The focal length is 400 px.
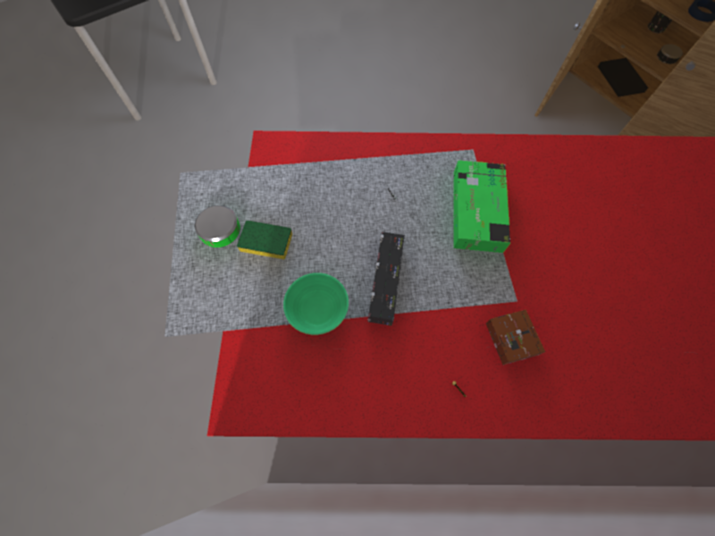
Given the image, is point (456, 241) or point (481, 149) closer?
point (456, 241)

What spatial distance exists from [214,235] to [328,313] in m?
0.275

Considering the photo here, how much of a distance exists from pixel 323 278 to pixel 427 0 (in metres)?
2.084

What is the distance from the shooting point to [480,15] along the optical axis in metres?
2.106

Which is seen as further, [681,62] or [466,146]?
[681,62]

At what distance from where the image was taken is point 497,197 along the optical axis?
2.683 feet

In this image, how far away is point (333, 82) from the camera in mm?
1888

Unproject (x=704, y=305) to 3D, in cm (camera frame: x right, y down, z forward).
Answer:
(67.9, 7.2, 77.3)

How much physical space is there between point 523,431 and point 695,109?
5.151 feet

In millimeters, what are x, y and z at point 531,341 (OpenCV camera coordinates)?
(312, 132, 709)

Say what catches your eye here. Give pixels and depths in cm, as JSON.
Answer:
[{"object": "bowl", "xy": [315, 303], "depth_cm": 76.1}, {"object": "box", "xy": [480, 207], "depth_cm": 80.7}, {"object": "sponge", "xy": [264, 239], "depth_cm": 79.4}]

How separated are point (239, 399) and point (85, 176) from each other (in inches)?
57.74

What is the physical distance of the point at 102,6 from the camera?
1388 mm

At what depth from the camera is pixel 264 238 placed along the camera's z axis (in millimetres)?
795

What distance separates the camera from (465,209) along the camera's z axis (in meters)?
0.805

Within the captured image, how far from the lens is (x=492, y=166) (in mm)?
851

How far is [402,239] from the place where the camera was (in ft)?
2.569

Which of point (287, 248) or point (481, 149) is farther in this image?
point (481, 149)
